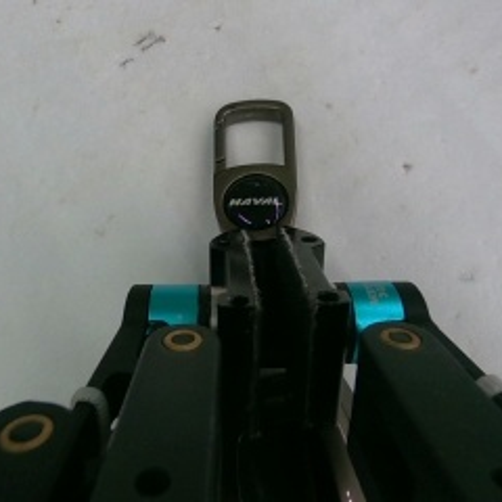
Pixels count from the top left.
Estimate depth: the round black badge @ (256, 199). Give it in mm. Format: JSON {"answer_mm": 96}
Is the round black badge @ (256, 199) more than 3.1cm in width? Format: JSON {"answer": false}
